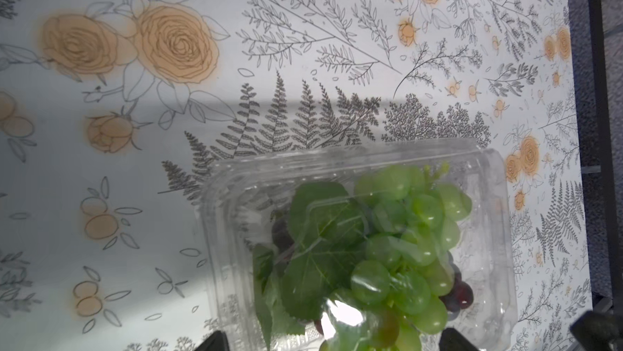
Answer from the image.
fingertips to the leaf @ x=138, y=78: Left by 10.1 cm / up by 8.8 cm / forward by 7.6 cm.
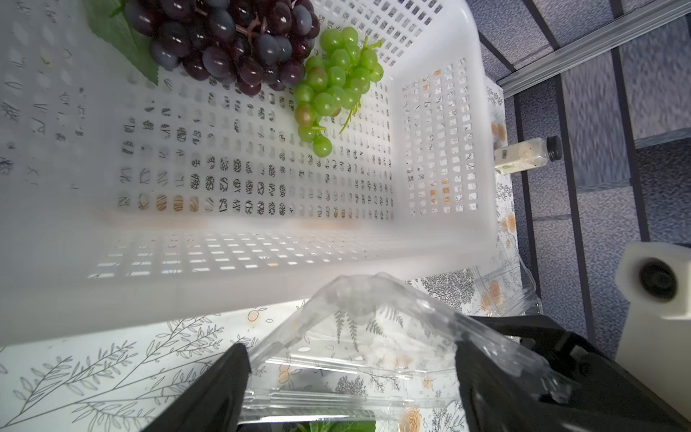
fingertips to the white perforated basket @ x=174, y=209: Left by 12.3 cm / up by 1.4 cm / forward by 9.2 cm.
